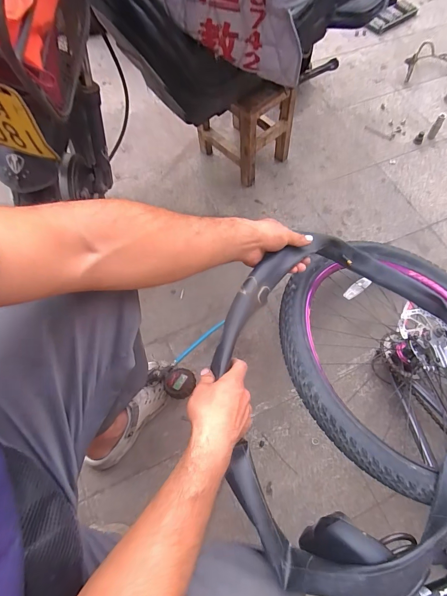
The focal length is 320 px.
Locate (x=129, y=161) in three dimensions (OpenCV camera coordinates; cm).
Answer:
(-32.5, -46.7, 125.1)

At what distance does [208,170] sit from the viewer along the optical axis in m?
1.191

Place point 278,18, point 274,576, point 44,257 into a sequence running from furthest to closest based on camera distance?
point 278,18 > point 274,576 > point 44,257

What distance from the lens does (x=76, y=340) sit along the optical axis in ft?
1.376

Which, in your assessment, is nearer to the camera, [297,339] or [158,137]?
[297,339]

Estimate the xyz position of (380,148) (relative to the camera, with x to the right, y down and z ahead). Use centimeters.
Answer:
(57.8, -52.4, 118.8)

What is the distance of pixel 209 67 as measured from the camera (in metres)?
0.772

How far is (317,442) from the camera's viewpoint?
0.729 m

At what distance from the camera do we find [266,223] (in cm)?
52.8

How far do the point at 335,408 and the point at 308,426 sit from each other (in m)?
0.268

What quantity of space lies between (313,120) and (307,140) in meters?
0.112

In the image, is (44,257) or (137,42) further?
(137,42)

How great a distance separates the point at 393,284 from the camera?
29.63 inches

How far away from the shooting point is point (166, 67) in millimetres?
734

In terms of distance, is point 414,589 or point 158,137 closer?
point 414,589

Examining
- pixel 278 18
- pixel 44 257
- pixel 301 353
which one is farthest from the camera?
pixel 278 18

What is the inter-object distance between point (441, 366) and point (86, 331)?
2.084ft

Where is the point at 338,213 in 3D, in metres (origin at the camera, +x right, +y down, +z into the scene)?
(0.384, -0.262, 1.062)

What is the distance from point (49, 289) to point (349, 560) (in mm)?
482

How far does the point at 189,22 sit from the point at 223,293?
574 mm

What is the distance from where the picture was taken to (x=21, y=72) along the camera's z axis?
37.7 centimetres

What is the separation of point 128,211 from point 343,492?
2.385ft

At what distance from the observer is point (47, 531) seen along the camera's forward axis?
1.035 feet
